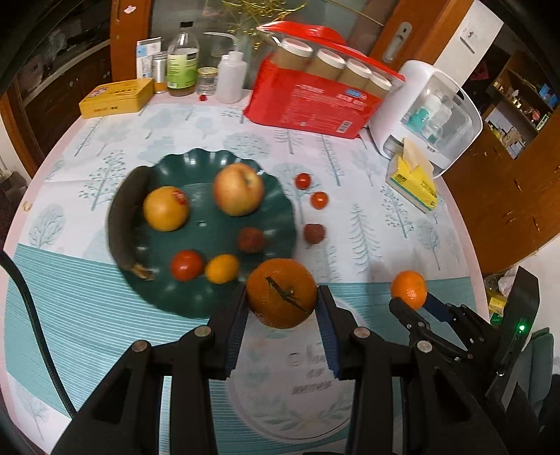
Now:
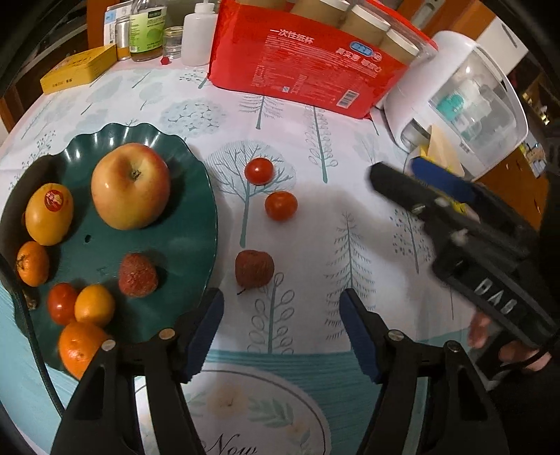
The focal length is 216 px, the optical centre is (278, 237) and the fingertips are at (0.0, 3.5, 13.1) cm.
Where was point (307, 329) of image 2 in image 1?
[347, 268]
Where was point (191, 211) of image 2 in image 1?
[274, 205]
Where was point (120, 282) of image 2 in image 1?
[243, 246]
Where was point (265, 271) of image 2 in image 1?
[321, 235]
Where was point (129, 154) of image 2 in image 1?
[243, 169]
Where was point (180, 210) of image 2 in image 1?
[264, 205]
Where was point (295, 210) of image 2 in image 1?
[327, 203]
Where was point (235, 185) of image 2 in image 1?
[290, 190]
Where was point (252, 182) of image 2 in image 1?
[300, 188]
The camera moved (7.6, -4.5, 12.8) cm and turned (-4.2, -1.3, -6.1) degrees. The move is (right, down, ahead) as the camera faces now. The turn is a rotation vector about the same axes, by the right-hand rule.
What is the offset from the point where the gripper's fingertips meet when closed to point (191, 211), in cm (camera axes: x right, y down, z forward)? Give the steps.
In image 1: (274, 205)
Lens distortion: small
With the camera's turn undone = (274, 205) rotated by (4.2, 1.3, 6.1) degrees = (283, 189)
Shift in x = 283 - 191 = 92 px
Pixels from centre = 283 - 278 = 5 px
Depth = (focal length * move right - pixels from centre * move ahead) / shift = (216 * 7.6 - 5 * 12.8) / 92 = (1641.6 - 64) / 92 = 1577.6 / 92 = 17.1 cm
Right of the camera ≈ -7.4 cm
Down from the camera ≈ -2.2 cm
From the fingertips = (right, down, depth) - fingertips = (-7.4, -2.2, 17.1) - (0.0, 3.5, 13.1) = (-7.4, -5.7, 4.0) cm
Would the fingertips close on that exact spot? no
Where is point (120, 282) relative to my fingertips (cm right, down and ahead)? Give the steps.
In image 1: (243, 246)
Lens distortion: too large to triangulate
Depth by eye ≈ 11.8 cm
Right of the camera ≈ -11.0 cm
Down from the camera ≈ 3.1 cm
From the fingertips = (right, down, depth) - fingertips = (-11.0, 3.1, 11.8) - (0.0, 3.5, 13.1) = (-11.0, -0.4, -1.3) cm
Would the fingertips close on that exact spot? no
